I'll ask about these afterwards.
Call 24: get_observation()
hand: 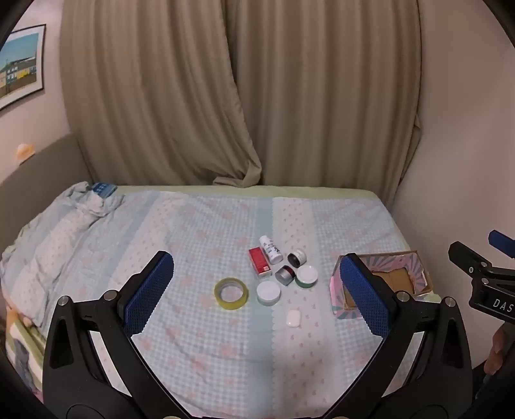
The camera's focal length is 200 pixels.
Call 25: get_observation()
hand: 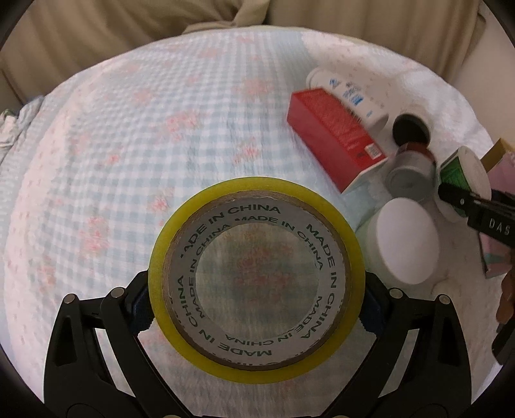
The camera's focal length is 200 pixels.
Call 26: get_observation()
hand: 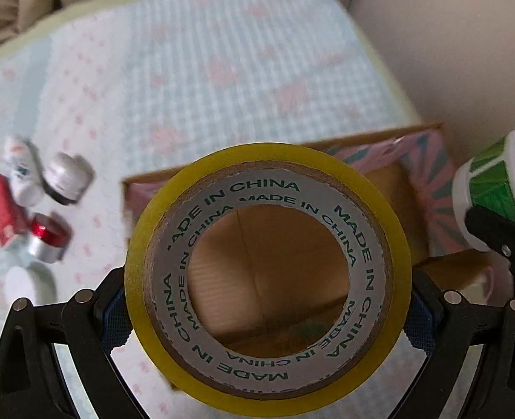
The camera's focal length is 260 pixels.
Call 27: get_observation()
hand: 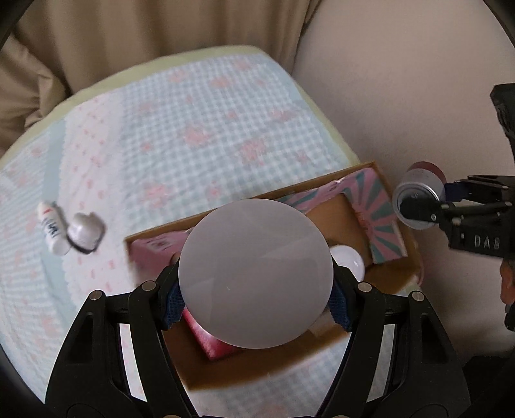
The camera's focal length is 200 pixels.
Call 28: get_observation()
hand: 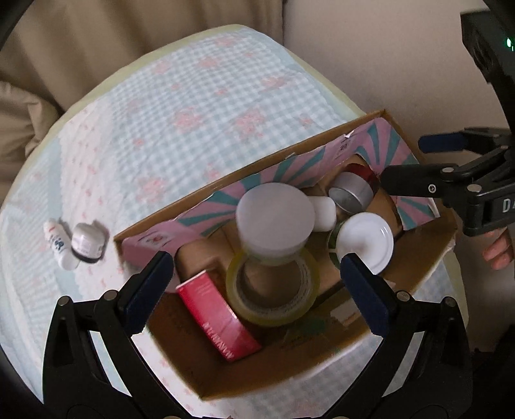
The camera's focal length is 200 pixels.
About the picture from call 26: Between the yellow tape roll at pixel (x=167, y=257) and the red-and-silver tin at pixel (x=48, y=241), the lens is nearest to the yellow tape roll.
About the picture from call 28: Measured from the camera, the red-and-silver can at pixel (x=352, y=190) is 8.0 in away.
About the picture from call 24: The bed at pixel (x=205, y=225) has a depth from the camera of 33.2 in.
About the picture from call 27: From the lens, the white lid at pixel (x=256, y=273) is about 3.3 in away.
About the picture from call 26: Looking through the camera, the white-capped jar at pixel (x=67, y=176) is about 10.4 in away.
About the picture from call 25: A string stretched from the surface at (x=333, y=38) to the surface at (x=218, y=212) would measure 21.9 in.
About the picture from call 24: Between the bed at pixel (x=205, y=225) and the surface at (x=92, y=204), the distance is 28.6 in.
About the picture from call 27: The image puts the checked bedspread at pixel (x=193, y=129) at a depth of 13.2 in.
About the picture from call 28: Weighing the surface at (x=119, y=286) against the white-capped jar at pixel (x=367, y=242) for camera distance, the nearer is the white-capped jar at pixel (x=367, y=242).
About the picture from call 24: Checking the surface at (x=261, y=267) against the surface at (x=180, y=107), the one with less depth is the surface at (x=261, y=267).
